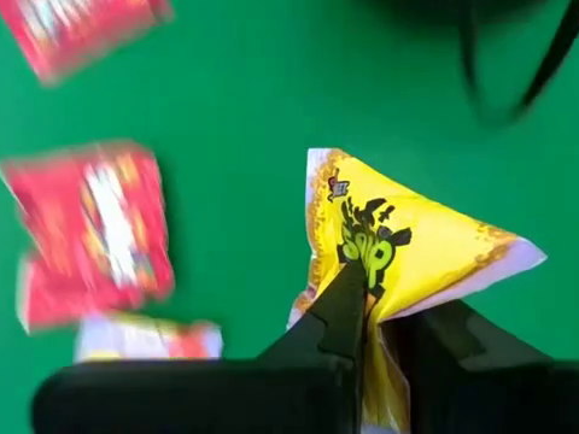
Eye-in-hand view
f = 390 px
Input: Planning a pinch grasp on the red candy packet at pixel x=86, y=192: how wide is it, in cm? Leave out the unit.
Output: 6.6
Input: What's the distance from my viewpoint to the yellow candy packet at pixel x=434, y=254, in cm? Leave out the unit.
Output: 7.7
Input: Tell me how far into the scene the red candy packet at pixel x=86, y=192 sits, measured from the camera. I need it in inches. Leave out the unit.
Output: 8.0
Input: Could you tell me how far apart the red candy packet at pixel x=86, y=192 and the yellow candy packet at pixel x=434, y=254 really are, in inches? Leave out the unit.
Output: 7.7
